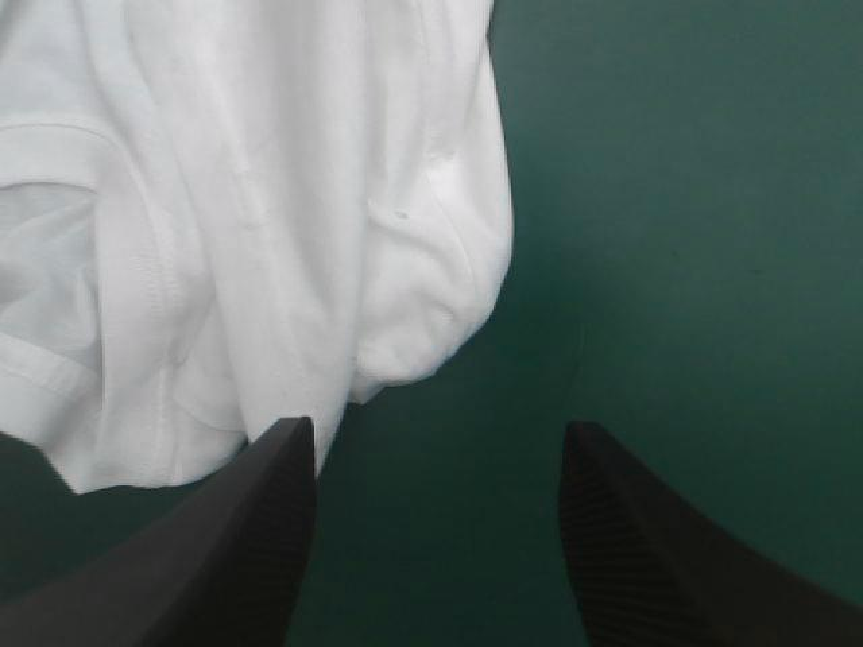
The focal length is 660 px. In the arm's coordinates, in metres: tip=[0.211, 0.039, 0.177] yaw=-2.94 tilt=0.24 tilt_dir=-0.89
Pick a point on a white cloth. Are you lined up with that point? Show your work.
White cloth: pixel (256, 214)
Going straight down, the gripper lands at: (465, 350)
Gap right in the image ≈ -0.067 m
Gap up in the image ≈ 0.041 m
Image right, in the arm's axes = (cos(yaw), sin(yaw)) = (cos(-2.94), sin(-2.94)) = (-0.980, -0.200)
Image up, in the arm's axes = (-sin(yaw), cos(yaw)) = (0.200, -0.980)
Move = gap right × image right + gap up × image up = -0.067 × (-0.980, -0.200) + 0.041 × (0.200, -0.980) = (0.074, -0.027) m
New position = tip + move = (0.211, 0.039) + (0.074, -0.027) = (0.285, 0.012) m
Length of the move = √(0.074² + (-0.027)²) = 0.079 m
Lined up (within 0.02 m)? 0.079 ≥ 0.02, so no
